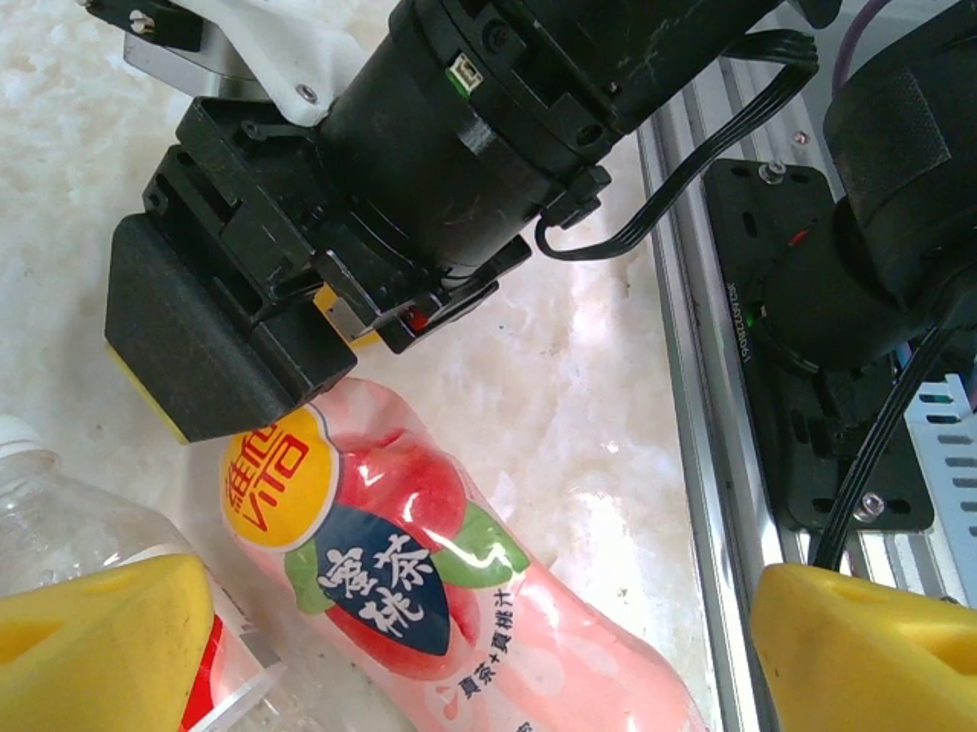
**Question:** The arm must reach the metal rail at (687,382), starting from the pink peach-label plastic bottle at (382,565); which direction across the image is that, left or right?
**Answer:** right

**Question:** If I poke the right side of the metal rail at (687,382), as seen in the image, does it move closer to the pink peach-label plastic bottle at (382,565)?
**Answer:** yes

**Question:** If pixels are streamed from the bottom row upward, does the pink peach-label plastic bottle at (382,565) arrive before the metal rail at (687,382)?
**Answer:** yes

